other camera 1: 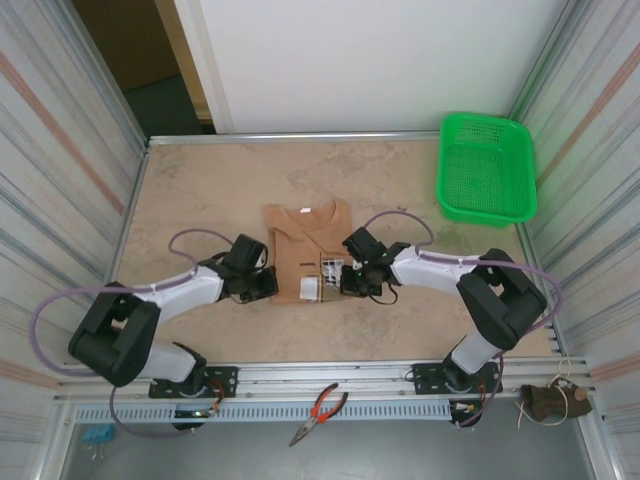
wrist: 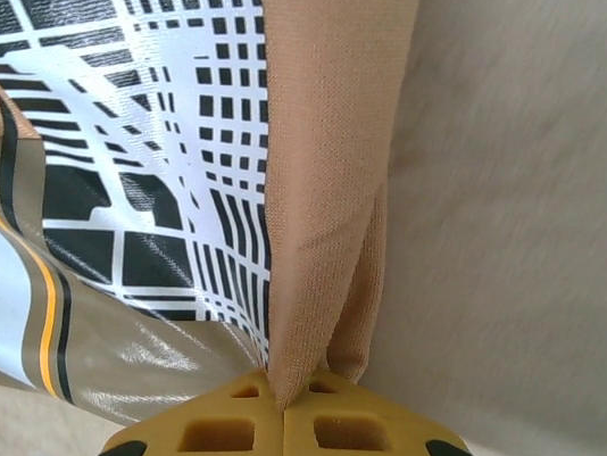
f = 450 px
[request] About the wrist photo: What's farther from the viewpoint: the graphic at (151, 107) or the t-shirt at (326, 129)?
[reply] graphic
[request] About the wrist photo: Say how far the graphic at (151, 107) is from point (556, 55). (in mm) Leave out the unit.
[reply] 72
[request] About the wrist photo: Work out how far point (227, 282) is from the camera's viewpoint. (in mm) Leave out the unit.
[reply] 98
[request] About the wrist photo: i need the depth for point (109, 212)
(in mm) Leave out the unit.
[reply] 104
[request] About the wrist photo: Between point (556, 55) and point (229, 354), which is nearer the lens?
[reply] point (556, 55)
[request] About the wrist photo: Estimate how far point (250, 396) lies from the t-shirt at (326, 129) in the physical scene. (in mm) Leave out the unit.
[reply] 49
